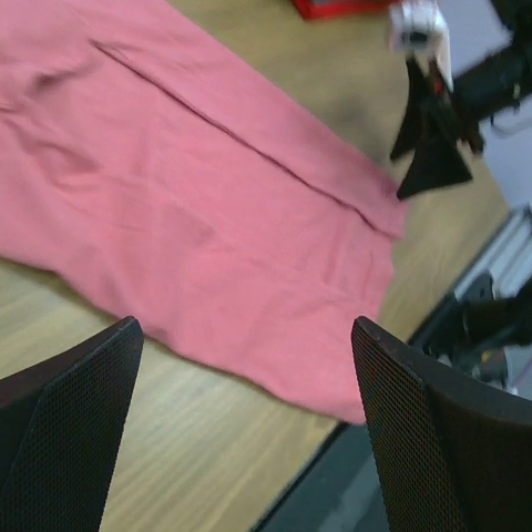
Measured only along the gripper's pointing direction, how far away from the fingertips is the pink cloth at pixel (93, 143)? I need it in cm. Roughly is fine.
21
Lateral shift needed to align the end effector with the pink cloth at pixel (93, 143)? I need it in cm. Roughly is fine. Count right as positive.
-12
